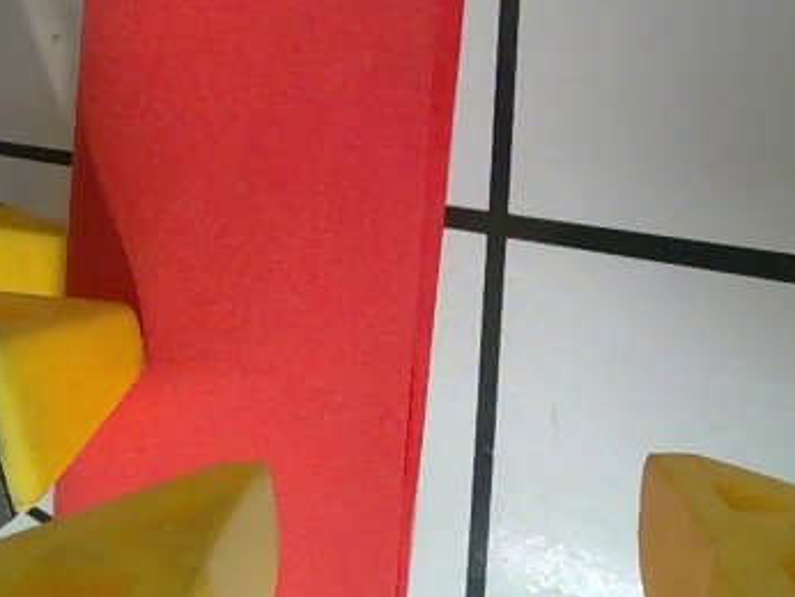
Q: Forward gap along the approach axis between gripper tips and the red paper sheet at x=274, y=53, in inches? A rough figure will do. Digits only.
A: 4
Q: Right or left: which way to slide the gripper toward the red paper sheet at x=274, y=53?
A: left
Q: Which way, up or down in its own camera frame, should the end effector shift to point directly at the red paper sheet at x=274, y=53?
A: up
